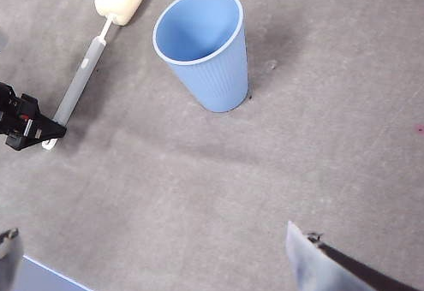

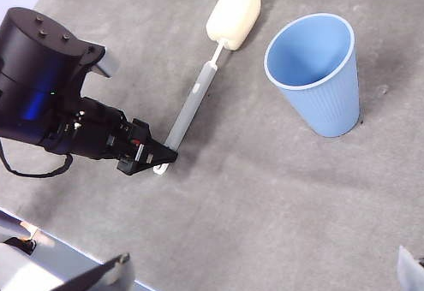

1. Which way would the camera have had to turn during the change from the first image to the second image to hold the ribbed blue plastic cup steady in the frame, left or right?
right
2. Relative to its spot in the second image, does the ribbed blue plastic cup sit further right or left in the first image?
left
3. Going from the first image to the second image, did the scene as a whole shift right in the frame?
yes
